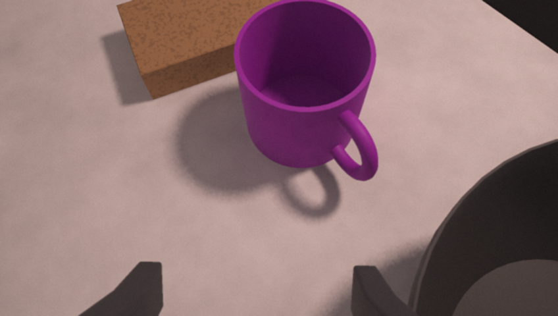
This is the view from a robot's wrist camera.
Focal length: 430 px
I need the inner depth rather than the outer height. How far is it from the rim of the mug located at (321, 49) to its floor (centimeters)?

About 7.8 centimetres.

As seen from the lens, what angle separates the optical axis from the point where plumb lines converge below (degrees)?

About 25°.

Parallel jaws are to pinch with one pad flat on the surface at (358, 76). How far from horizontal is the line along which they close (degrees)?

About 1°.

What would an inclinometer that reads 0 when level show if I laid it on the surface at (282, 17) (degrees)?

About 90°.

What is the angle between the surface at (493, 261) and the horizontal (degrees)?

About 49°.

